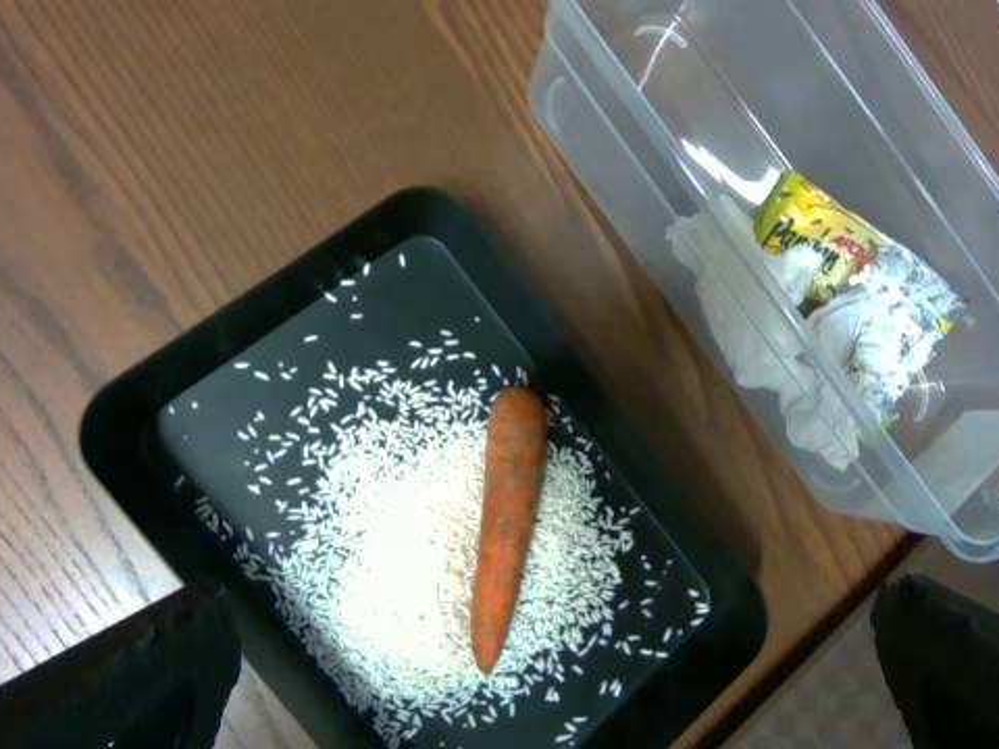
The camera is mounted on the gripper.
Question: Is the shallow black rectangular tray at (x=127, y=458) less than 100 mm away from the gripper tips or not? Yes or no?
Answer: no

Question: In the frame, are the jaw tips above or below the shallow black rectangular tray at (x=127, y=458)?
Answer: below

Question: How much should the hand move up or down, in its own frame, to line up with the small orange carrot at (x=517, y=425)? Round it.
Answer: 0.08 m down

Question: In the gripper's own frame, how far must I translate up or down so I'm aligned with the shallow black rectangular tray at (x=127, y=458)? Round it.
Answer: 0.09 m down

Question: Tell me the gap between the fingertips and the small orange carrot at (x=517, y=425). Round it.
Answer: 0.22 m

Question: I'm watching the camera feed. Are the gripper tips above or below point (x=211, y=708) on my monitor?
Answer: above

